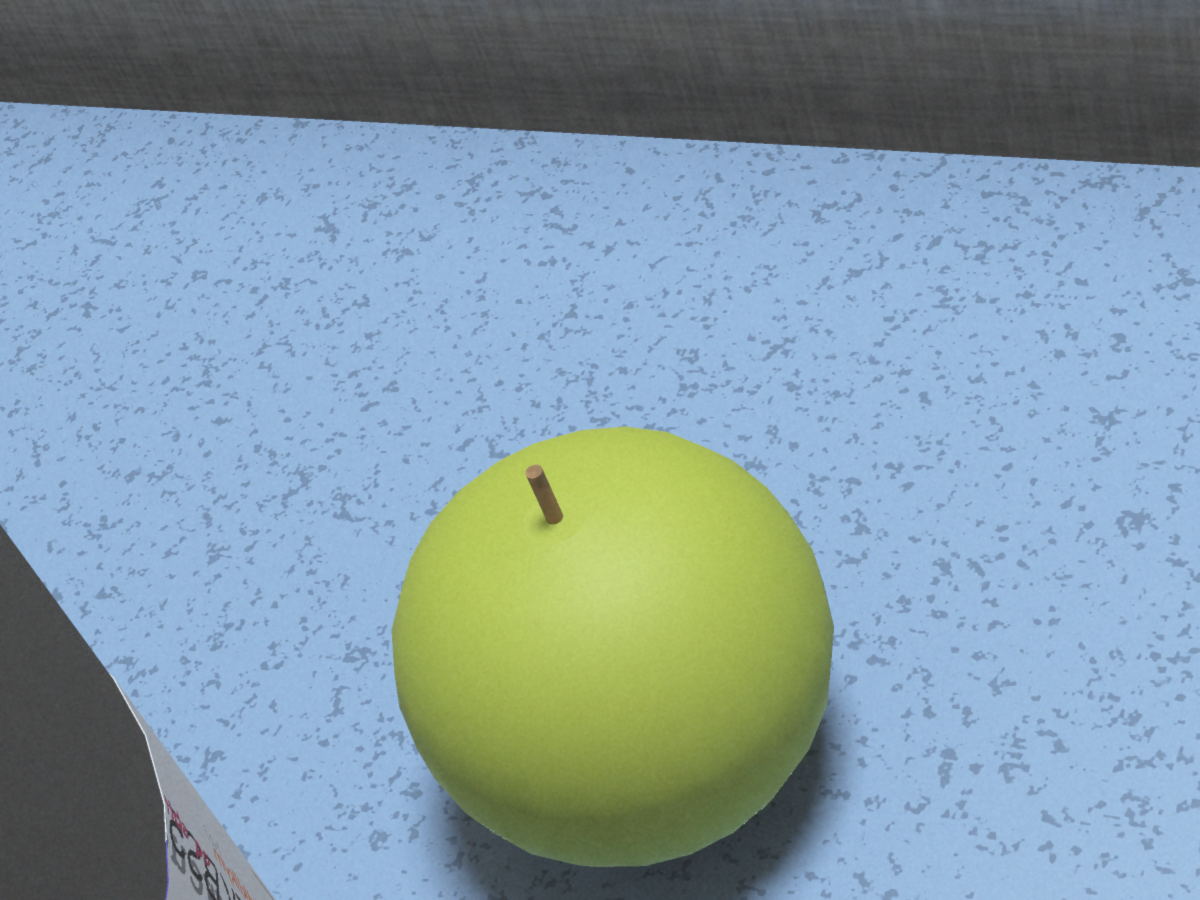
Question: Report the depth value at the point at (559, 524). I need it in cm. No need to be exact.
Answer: about 32 centimeters

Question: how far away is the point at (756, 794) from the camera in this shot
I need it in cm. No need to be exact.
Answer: about 33 centimeters

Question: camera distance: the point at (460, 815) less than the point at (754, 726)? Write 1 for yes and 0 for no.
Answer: 0

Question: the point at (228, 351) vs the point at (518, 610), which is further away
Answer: the point at (228, 351)

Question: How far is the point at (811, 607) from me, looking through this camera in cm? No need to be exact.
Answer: about 33 centimeters

